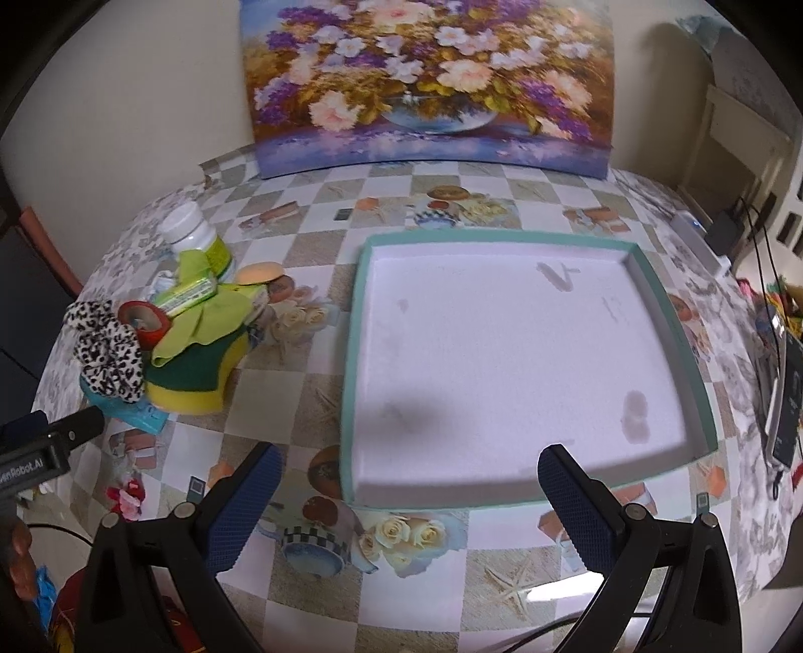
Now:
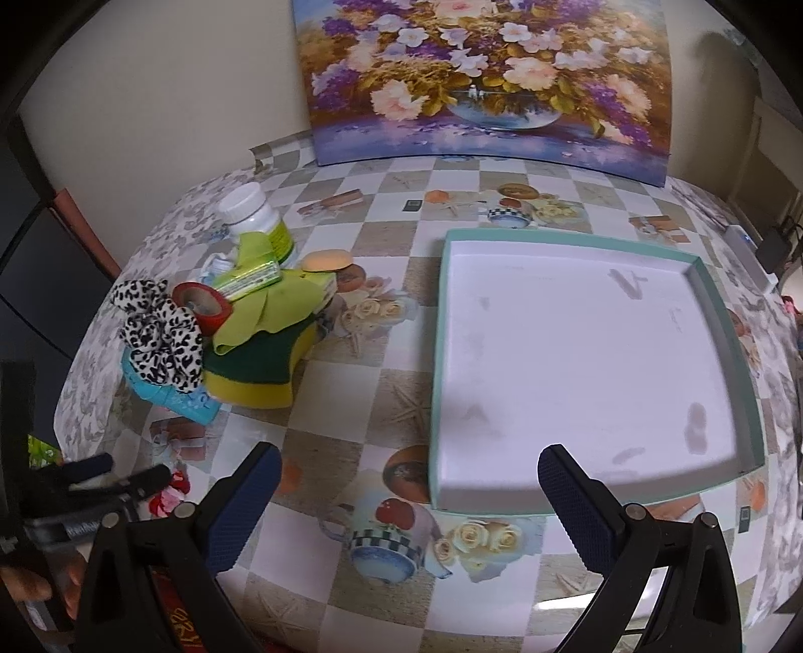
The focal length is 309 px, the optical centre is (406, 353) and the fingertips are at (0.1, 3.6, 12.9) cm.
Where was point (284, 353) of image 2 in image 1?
[214, 363]
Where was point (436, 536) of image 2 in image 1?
[359, 532]
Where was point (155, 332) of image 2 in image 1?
[103, 348]
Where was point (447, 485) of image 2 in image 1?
[366, 483]
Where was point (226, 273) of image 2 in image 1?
[168, 290]
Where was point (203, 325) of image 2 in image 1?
[143, 340]
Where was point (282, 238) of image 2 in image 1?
[219, 254]
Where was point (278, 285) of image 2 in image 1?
[213, 299]
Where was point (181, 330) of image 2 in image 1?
[123, 345]
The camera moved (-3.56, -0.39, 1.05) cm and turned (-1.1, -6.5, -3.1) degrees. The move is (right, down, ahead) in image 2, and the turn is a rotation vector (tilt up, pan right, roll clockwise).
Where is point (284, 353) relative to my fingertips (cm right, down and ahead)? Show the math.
In image 1: (214, 363)
Lens distortion: too large to triangulate
Estimated depth ≈ 20.6 cm
Right of the camera ≈ -8.6 cm
Down from the camera ≈ 0.0 cm
Offset = (right, down, depth) − fingertips = (-8.6, 0.0, 20.6) − (0.1, 3.6, 12.9) = (-8.7, -3.6, 7.7) cm
Between the fingers? no
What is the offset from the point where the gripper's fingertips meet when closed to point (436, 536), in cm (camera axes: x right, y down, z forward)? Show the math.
In image 1: (359, 532)
Lens distortion: too large to triangulate
Estimated depth ≈ 17.2 cm
Right of the camera ≈ 1.9 cm
Down from the camera ≈ 11.6 cm
Offset = (right, down, depth) − fingertips = (1.9, 11.6, 17.2) − (0.1, 3.6, 12.9) = (1.8, 8.0, 4.3) cm
Between the fingers? no
